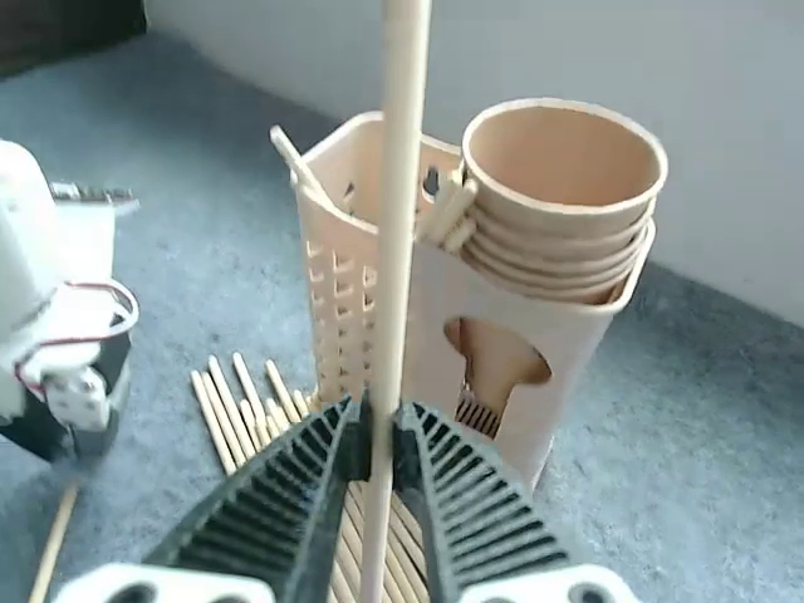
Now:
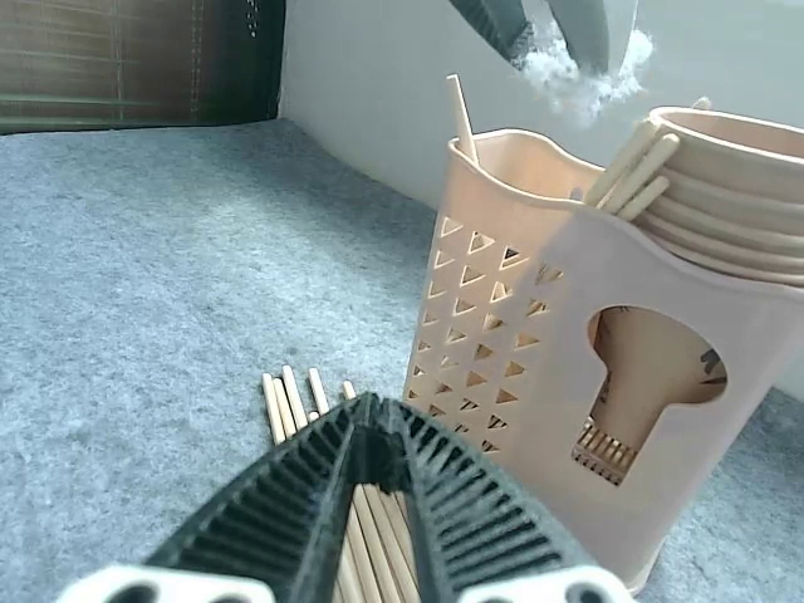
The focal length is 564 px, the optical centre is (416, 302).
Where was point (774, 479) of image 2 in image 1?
[650, 366]
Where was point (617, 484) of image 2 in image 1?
[493, 437]
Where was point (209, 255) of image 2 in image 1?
[114, 239]
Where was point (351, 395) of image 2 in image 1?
[273, 372]
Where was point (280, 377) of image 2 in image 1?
[207, 370]
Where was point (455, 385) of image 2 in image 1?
[353, 370]
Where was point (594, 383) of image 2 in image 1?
[458, 369]
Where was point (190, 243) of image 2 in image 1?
hidden
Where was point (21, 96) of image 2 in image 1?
out of view
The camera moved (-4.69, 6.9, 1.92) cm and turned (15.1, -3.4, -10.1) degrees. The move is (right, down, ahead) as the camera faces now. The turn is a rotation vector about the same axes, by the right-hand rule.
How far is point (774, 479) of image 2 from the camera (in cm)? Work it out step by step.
Same point in image 1: (650, 366)
Lens distortion: small
With the camera's turn undone = (650, 366) rotated by (-15.1, 3.4, 10.1) degrees = (680, 578)
Shift in y = 578 - 479 = 99 px
Pixels from centre = 578 - 302 = 276 px
Depth = (focal length * move down - pixels from centre * move ahead) / shift = (564 * 6.9 - 276 * 1.92) / 99 = (3891.6 - 529.92) / 99 = 3361.68 / 99 = 34.0 cm
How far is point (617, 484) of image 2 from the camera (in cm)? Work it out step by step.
Same point in image 1: (493, 437)
Lens distortion: small
With the camera's turn undone = (493, 437) rotated by (-15.1, 3.4, 10.1) degrees = (496, 627)
Shift in y = 627 - 484 = 143 px
Pixels from centre = 627 - 302 = 325 px
Depth = (focal length * move down - pixels from centre * move ahead) / shift = (564 * 6.9 - 325 * 1.92) / 143 = (3891.6 - 624) / 143 = 3267.6 / 143 = 22.9 cm
